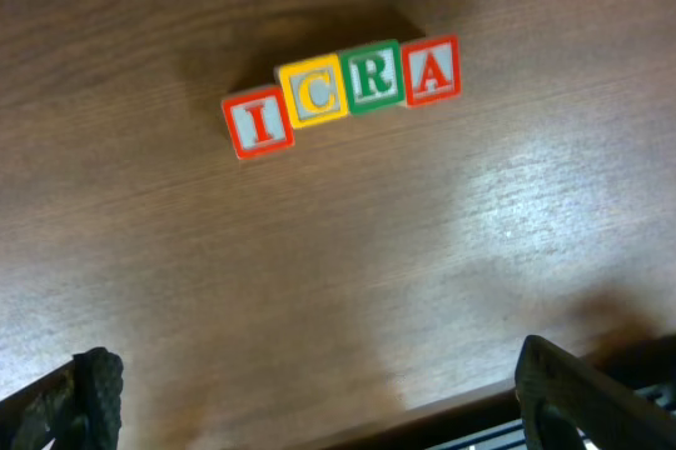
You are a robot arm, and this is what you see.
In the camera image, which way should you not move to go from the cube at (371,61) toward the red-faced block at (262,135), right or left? Right.
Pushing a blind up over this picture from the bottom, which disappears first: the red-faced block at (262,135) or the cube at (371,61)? The red-faced block.
